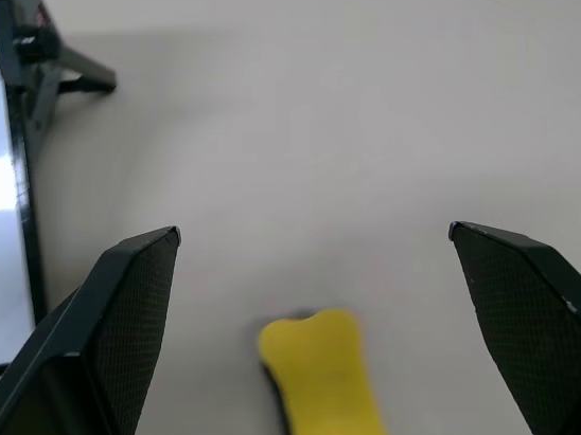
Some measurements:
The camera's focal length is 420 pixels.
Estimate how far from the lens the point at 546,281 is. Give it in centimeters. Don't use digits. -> Seven centimetres.
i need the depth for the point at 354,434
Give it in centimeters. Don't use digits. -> Sixteen centimetres.
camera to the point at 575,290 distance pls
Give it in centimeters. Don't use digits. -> Seven centimetres.
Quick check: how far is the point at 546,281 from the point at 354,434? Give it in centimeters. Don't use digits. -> Twelve centimetres.
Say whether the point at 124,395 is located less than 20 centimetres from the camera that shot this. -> Yes.
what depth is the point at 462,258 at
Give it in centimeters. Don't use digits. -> Ten centimetres.
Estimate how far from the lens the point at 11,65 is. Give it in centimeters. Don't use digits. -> Fifteen centimetres.
